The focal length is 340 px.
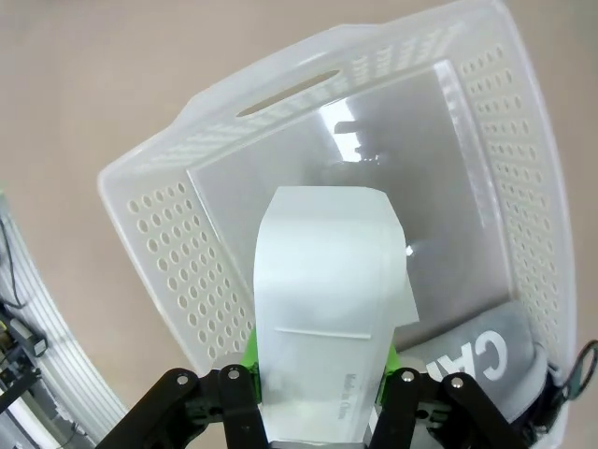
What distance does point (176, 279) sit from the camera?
189 mm

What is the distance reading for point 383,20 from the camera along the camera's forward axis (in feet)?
0.573

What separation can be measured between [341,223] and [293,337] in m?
0.038

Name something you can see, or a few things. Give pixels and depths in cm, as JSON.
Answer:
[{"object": "box", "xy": [322, 282], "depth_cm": 9.4}, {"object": "basket", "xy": [168, 244], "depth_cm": 19.2}, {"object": "pouch", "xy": [466, 360], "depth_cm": 19.1}]

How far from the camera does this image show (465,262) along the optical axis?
0.210 metres

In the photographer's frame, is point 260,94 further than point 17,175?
No

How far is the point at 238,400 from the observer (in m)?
0.088

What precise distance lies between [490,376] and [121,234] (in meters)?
0.231

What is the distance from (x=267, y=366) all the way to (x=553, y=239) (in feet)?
0.472

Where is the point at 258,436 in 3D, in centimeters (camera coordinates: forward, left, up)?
(7.5, 1.1, -5.3)

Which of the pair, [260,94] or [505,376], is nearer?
[260,94]

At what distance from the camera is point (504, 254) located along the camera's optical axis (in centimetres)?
20.3

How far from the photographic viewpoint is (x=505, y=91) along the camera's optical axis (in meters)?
0.127

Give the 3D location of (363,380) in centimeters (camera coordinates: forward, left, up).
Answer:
(10.8, -2.2, -5.2)

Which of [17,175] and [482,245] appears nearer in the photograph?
[482,245]

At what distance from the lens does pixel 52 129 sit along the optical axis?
239mm

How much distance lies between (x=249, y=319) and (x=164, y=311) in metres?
0.087

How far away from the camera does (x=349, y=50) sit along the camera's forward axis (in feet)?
0.419
